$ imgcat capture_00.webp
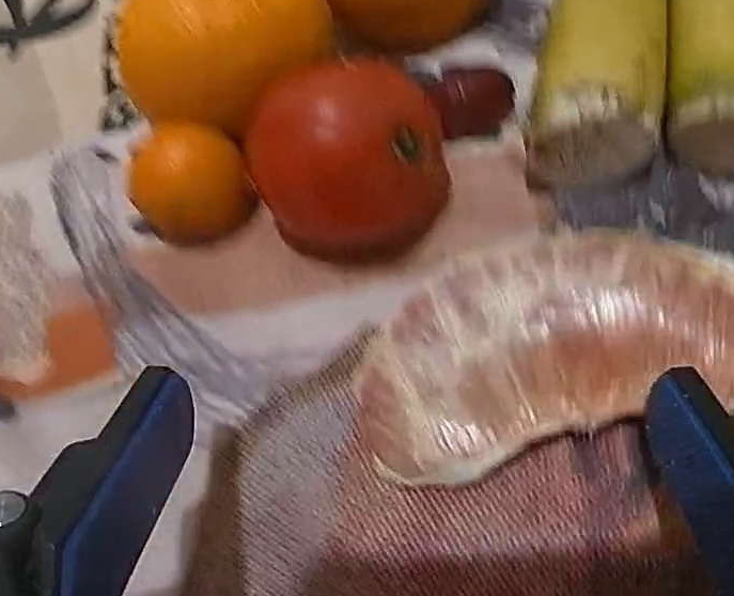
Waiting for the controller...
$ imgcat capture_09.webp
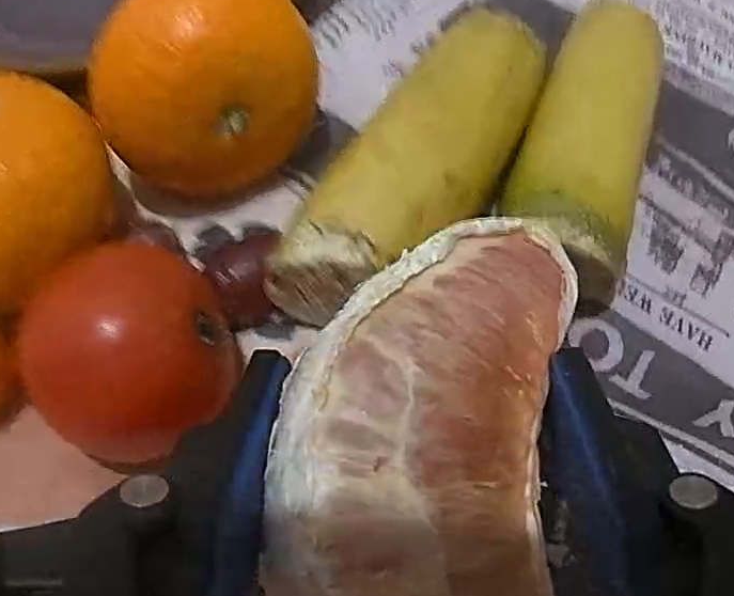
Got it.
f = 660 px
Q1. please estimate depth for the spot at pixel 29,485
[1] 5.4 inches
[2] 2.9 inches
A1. 1

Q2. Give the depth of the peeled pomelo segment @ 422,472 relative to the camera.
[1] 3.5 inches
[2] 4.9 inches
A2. 1

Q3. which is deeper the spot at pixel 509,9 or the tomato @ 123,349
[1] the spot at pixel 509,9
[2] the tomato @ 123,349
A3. 1

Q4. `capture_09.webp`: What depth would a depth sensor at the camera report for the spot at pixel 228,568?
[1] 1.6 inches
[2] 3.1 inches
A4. 2

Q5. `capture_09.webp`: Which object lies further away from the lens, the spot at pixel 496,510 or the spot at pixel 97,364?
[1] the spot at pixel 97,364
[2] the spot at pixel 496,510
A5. 1

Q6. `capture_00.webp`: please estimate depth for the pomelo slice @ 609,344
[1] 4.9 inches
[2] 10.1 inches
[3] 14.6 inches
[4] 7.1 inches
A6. 1

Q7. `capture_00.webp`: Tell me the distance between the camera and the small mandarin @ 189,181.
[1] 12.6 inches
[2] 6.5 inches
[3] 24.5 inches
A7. 2

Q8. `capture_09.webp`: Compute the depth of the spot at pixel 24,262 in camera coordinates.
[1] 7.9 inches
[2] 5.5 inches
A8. 2

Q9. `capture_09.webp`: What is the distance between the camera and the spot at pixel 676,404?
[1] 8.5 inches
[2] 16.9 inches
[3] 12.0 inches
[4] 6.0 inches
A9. 4

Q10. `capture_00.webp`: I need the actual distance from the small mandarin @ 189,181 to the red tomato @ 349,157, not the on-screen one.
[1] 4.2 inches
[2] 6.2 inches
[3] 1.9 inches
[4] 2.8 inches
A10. 3

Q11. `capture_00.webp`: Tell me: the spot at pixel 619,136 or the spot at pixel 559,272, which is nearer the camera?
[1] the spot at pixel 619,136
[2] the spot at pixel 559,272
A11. 2

